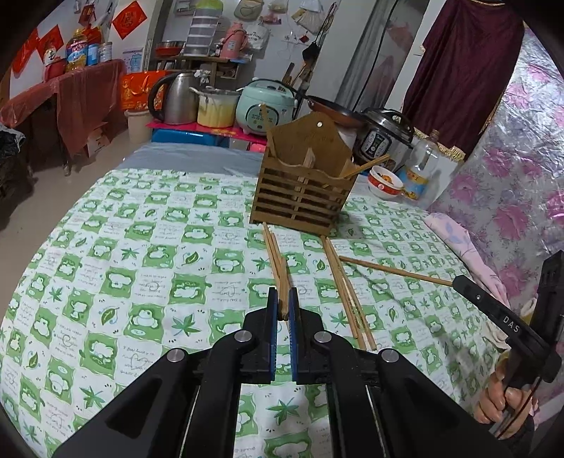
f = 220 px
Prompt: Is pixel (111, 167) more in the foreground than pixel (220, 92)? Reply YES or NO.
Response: NO

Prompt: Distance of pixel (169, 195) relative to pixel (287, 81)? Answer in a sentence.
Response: The Euclidean distance from pixel (287, 81) to pixel (169, 195) measures 80.6 inches.

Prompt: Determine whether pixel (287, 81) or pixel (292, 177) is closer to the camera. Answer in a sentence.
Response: Looking at pixel (287, 81) and pixel (292, 177), the camera sits closer to pixel (292, 177).

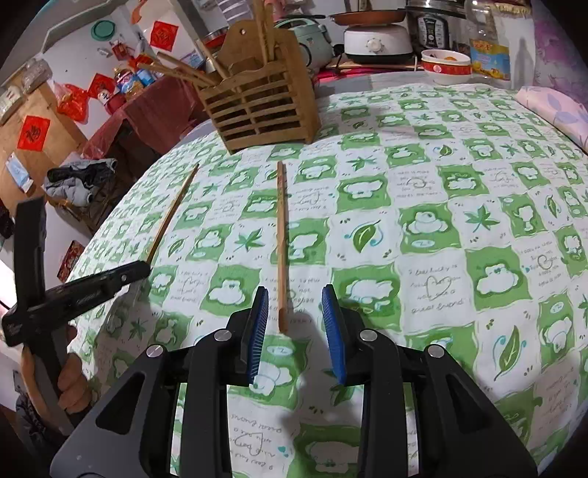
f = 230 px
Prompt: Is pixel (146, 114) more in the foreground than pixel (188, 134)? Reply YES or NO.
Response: NO

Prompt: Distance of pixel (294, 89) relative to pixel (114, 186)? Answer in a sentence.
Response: The Euclidean distance from pixel (114, 186) to pixel (294, 89) measures 71.5 inches.

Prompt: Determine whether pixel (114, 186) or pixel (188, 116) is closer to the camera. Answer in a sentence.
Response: Looking at pixel (114, 186) and pixel (188, 116), the camera sits closer to pixel (114, 186).

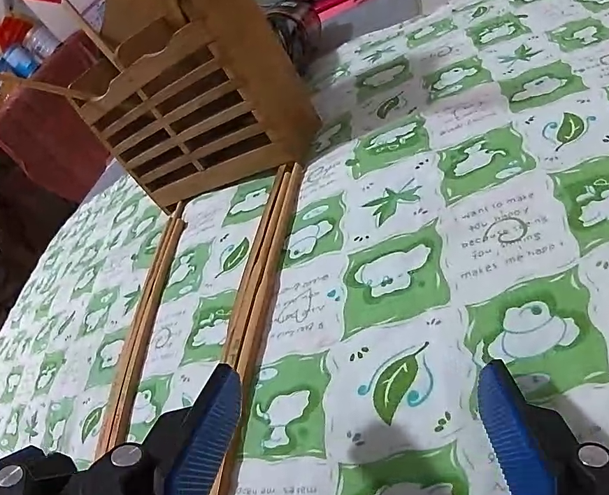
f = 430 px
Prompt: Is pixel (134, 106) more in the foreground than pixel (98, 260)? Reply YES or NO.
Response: YES

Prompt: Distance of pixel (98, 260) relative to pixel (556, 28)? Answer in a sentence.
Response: The Euclidean distance from pixel (556, 28) to pixel (98, 260) measures 16.1 inches.

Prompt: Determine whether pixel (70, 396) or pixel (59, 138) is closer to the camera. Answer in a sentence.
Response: Looking at pixel (70, 396) and pixel (59, 138), the camera sits closer to pixel (70, 396).

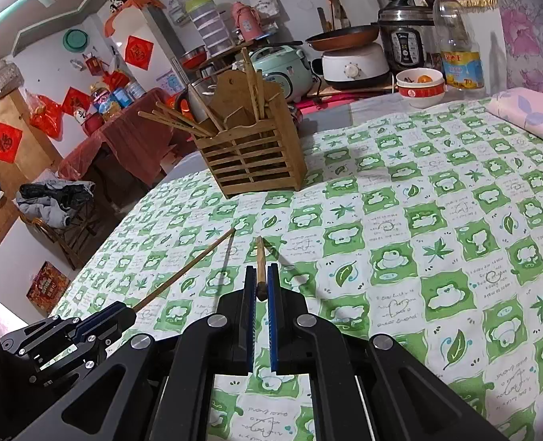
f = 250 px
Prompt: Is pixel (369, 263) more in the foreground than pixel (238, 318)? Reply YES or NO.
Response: NO

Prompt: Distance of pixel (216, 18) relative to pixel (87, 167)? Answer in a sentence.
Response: The Euclidean distance from pixel (87, 167) to pixel (216, 18) measures 61.8 inches.

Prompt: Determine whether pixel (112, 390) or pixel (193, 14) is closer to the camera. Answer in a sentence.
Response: Looking at pixel (112, 390) and pixel (193, 14), the camera sits closer to pixel (112, 390).

